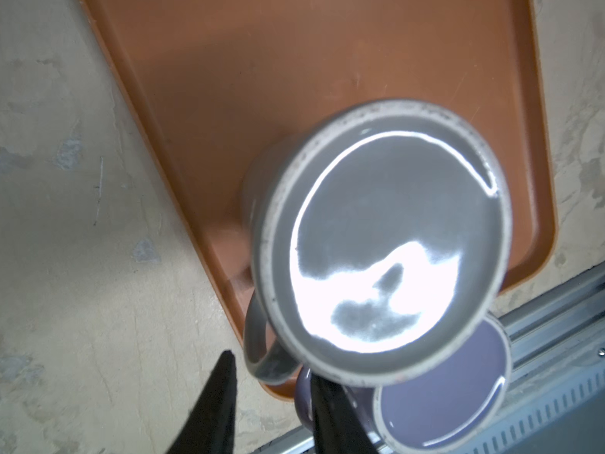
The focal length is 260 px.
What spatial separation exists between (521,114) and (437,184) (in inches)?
8.11

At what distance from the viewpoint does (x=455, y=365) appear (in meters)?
0.13

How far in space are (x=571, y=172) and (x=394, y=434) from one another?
0.26 meters

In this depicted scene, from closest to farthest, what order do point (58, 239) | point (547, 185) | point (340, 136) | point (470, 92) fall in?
point (340, 136) < point (58, 239) < point (470, 92) < point (547, 185)

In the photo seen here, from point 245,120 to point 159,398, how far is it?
195mm

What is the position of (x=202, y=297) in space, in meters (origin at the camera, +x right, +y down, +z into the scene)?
(-0.071, 0.046, 0.179)

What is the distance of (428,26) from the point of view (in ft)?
0.59

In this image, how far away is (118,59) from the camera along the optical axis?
136mm

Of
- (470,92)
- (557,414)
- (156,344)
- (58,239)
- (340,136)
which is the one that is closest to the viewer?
(340,136)

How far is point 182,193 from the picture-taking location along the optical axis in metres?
0.16

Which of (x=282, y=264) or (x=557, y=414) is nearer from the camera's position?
(x=282, y=264)

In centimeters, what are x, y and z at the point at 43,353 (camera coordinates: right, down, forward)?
(-17.1, 7.8, 15.9)

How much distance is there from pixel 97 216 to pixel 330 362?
0.16m

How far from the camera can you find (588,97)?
23.4 cm

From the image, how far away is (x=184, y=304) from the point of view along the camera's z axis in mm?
177

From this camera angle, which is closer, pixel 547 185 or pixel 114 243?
pixel 114 243

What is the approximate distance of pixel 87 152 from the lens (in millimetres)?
144

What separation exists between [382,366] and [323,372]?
0.058 ft

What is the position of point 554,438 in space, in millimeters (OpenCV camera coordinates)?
(264, 208, 303)

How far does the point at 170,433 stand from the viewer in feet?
0.63

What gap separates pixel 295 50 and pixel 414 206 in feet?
0.45

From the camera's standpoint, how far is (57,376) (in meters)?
0.16
